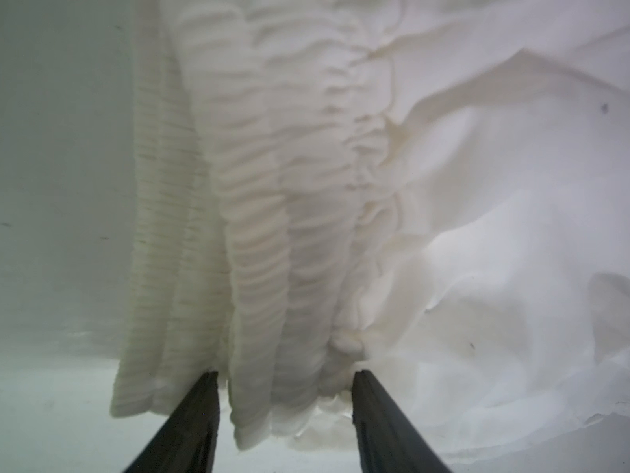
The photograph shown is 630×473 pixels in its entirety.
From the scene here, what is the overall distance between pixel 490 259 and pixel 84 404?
0.573 feet

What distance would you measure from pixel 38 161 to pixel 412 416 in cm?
18.3

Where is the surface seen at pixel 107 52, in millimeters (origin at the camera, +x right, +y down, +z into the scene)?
(-60, -50, 71)

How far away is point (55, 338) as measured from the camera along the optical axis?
8.2cm

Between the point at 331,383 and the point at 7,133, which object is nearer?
the point at 7,133

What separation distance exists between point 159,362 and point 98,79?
84 millimetres

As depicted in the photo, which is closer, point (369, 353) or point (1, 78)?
point (1, 78)

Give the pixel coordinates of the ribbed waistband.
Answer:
(264, 245)

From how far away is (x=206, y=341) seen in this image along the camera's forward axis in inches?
3.38

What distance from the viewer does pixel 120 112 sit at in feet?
0.247

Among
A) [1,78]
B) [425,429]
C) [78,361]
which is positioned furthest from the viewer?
[425,429]

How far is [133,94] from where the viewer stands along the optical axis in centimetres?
7.6

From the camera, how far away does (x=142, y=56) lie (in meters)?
0.073

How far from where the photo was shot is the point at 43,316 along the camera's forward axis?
0.079m

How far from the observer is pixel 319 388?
0.098 meters

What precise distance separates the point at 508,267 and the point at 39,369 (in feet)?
0.632

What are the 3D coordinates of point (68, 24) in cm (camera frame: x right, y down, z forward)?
(-6.8, -5.5, 6.6)

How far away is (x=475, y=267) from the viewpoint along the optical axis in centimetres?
12.5
